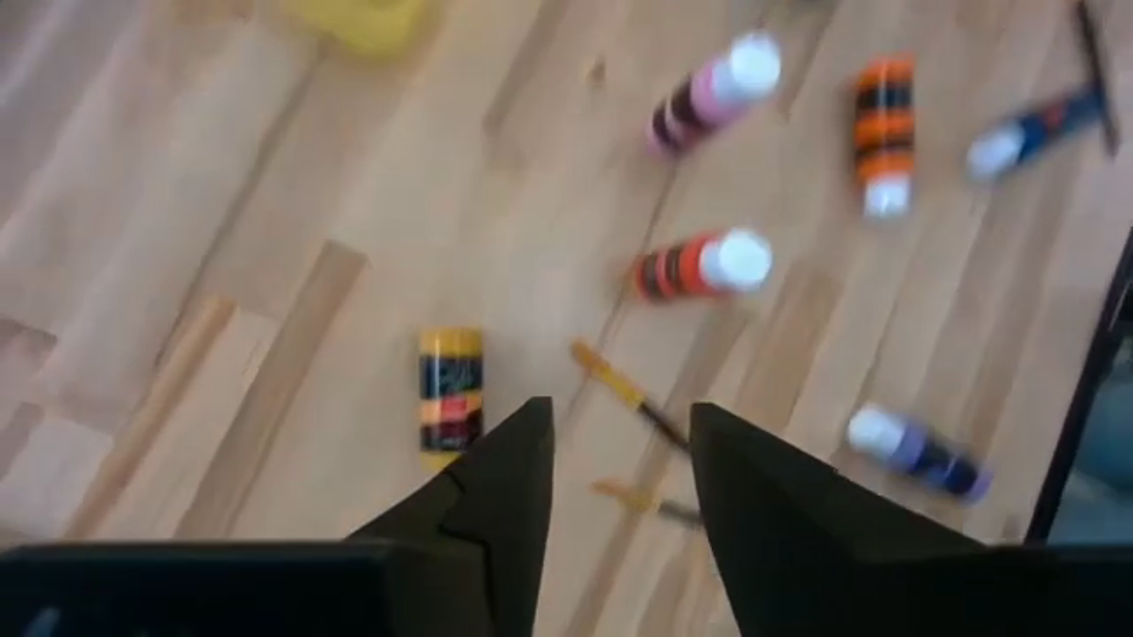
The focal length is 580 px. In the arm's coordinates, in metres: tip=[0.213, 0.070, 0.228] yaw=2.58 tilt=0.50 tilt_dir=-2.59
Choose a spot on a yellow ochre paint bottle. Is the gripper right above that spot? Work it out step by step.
Yellow ochre paint bottle: at (450, 344)
Going straight down, the gripper lands at: (499, 392)
Offset right in the image ≈ -0.029 m
Offset up in the image ≈ 0.025 m
Image right, in the arm's axes = (cos(yaw), sin(yaw)) = (cos(2.58), sin(2.58)) = (-0.846, 0.533)
Image up, in the arm's axes = (-sin(yaw), cos(yaw)) = (-0.533, -0.846)
Move = offset right × image right + offset up × image up = -0.029 × (-0.846, 0.533) + 0.025 × (-0.533, -0.846) = (0.011, -0.037) m
Goal = tip + move = (0.213, 0.070) + (0.011, -0.037) = (0.224, 0.033) m
Distance to move = √(0.011² + (-0.037)²) = 0.039 m
Lined up (within 0.02 m)? 0.039 ≥ 0.02, so no
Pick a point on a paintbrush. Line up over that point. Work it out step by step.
Paintbrush: at (588, 356)
Going straight down, the gripper lands at: (499, 392)
Offset right in the image ≈ 0.053 m
Offset up in the image ≈ 0.021 m
Image right, in the arm's axes = (cos(yaw), sin(yaw)) = (cos(2.58), sin(2.58)) = (-0.846, 0.533)
Image up, in the arm's axes = (-sin(yaw), cos(yaw)) = (-0.533, -0.846)
Move = offset right × image right + offset up × image up = 0.053 × (-0.846, 0.533) + 0.021 × (-0.533, -0.846) = (-0.056, 0.010) m
Goal = tip + move = (0.213, 0.070) + (-0.056, 0.010) = (0.157, 0.080) m
Distance to move = √((-0.056)² + 0.010²) = 0.057 m
Lined up before moving (within 0.02 m)? 0.057 ≥ 0.02, so no
